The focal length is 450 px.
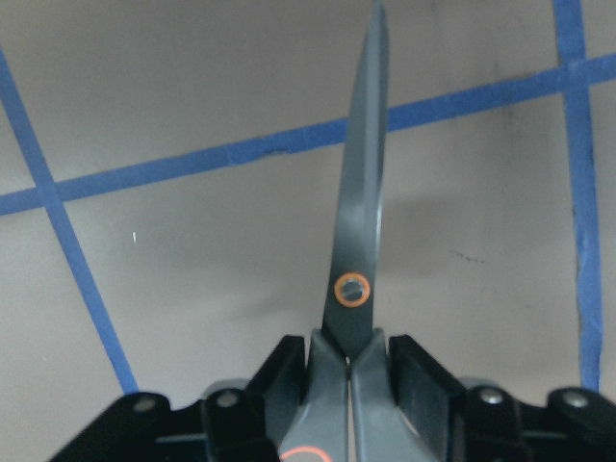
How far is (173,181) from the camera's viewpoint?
21.4cm

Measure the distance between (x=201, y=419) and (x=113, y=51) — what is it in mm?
173

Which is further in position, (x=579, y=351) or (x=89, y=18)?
(x=579, y=351)

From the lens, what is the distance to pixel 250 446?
8.5 centimetres

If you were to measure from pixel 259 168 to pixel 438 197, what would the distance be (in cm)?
8.4

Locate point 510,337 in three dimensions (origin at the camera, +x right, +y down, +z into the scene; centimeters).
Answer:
(9.8, 5.3, 22.1)

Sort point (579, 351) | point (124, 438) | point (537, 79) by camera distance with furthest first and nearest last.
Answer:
1. point (579, 351)
2. point (537, 79)
3. point (124, 438)

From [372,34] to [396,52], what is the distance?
46 millimetres

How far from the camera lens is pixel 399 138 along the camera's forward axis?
19.8cm

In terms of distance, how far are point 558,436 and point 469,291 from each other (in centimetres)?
12.2

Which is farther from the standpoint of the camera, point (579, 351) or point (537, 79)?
point (579, 351)

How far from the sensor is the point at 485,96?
190 millimetres

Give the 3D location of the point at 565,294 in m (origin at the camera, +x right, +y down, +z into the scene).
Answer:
(0.121, 0.031, 0.212)

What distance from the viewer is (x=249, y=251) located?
22.0cm

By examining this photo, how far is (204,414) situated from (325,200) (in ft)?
0.424

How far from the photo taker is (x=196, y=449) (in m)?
0.098

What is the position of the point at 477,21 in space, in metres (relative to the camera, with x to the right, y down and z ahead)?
(0.068, -0.085, 0.182)

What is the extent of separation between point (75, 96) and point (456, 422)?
20.8cm

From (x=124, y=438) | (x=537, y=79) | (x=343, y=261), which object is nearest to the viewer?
(x=124, y=438)

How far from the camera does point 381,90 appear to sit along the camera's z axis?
14.1 cm

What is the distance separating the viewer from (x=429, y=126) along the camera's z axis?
7.69 inches

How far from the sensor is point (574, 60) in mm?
183

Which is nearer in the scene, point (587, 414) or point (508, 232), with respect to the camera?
point (587, 414)
